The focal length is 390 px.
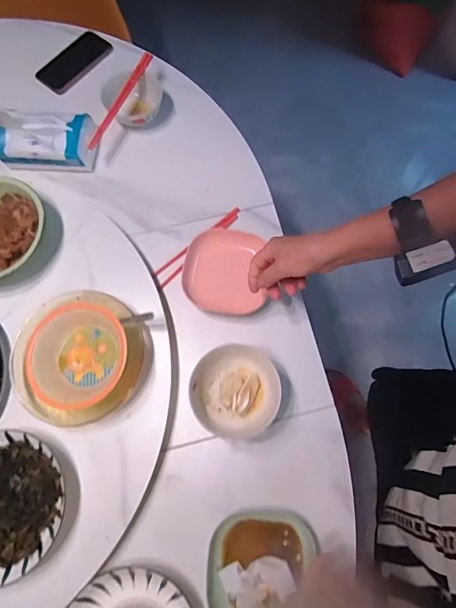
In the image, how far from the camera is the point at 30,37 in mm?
822

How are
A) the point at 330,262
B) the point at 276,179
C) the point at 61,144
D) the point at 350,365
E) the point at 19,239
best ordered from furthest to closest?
the point at 276,179 → the point at 350,365 → the point at 61,144 → the point at 19,239 → the point at 330,262

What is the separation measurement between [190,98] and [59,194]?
1.029 ft

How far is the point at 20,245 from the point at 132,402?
0.298m

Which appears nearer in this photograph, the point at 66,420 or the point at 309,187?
the point at 66,420

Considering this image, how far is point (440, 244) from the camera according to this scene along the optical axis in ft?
1.360

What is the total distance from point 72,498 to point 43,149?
557 mm

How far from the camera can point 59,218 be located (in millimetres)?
673

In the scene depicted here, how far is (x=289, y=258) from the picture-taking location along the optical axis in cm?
48.6

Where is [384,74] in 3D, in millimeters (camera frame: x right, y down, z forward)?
(681, -996, 1606)

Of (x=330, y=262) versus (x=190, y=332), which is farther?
(x=190, y=332)

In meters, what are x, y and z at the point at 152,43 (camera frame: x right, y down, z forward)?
(-0.431, -1.509, 2.193)

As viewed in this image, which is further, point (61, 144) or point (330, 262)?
point (61, 144)

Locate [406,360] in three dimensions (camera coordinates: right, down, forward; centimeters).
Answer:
(63.6, 19.4, 136.1)

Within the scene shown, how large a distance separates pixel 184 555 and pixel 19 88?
900mm

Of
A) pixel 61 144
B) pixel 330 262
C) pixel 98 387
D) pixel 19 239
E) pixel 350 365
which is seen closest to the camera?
pixel 330 262

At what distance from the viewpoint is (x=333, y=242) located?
1.508 ft

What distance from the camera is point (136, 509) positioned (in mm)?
565

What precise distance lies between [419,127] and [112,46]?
4.447ft

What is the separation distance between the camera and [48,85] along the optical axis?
0.803m

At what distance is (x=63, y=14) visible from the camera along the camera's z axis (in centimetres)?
110.8

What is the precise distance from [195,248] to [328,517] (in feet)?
1.457

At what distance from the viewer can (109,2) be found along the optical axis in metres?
1.108
